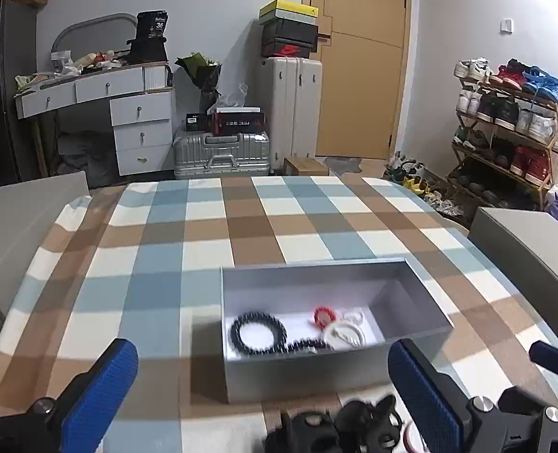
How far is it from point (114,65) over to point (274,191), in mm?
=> about 1423 mm
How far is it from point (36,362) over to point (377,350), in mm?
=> about 308 mm
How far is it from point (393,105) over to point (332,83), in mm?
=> about 586 mm
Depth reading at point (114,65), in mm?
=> about 1289 mm
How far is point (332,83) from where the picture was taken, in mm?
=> about 2054 mm
